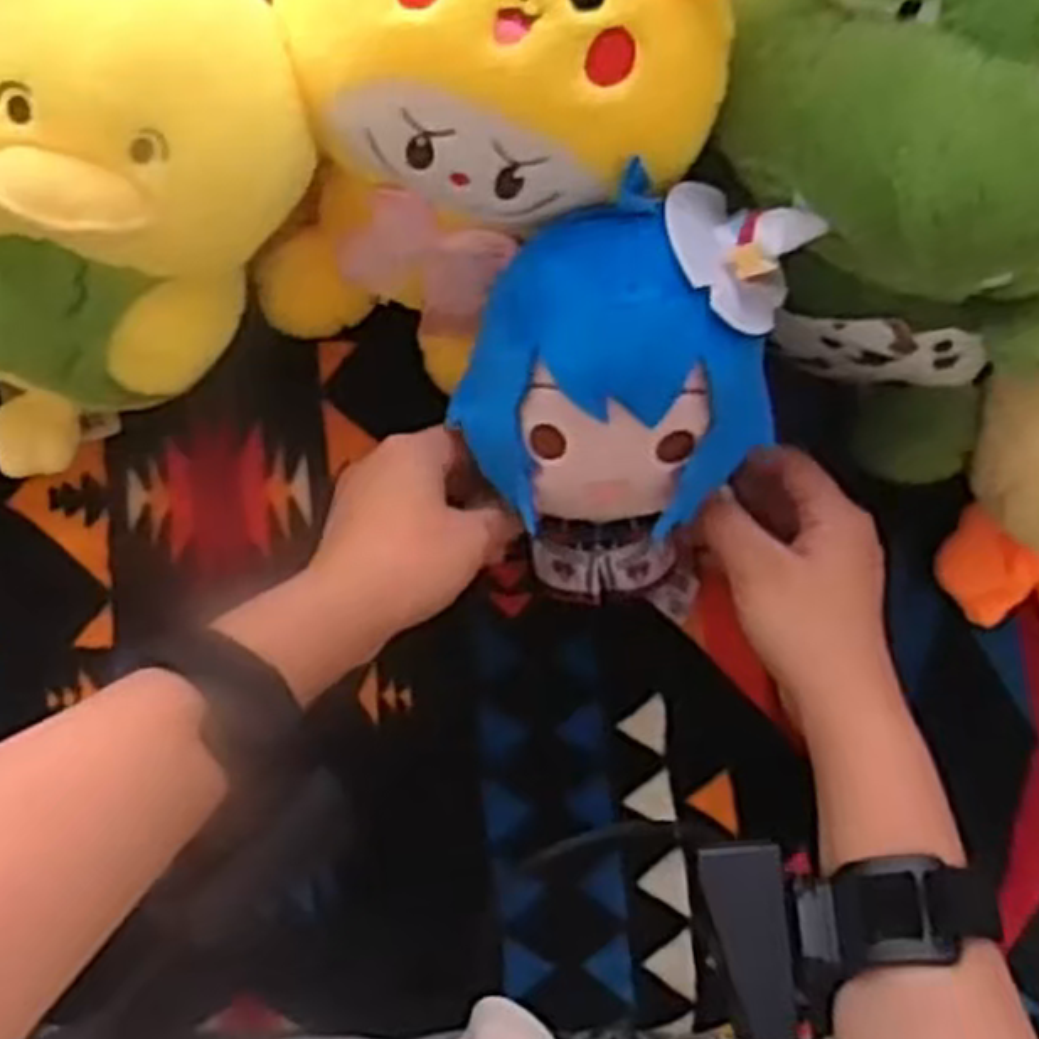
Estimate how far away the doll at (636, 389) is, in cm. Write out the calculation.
Edges: (687, 180), (567, 597)
Actual size ≈ 16.7 cm
Size in pixels = √((687 - 567)² + (597 - 180)²) = 434 px
Focal length ≈ 1230 px
Depth = focal length × actual size / size in pixels = 1230 × 16.7 / 434 = 47.3 cm
